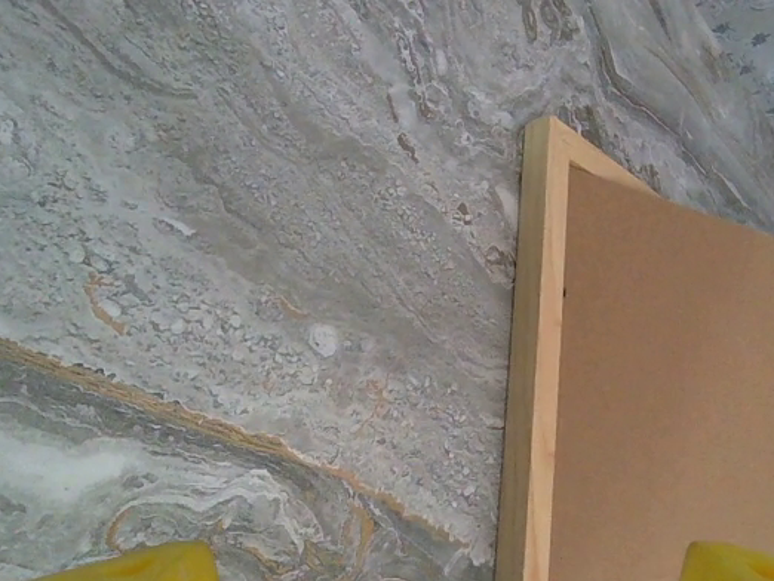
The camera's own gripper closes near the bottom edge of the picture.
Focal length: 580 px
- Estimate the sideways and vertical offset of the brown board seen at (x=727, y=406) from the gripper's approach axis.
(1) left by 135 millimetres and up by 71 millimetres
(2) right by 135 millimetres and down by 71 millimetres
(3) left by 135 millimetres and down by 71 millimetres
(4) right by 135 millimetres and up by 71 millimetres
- 2
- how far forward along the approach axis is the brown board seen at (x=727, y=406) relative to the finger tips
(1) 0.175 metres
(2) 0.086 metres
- 1
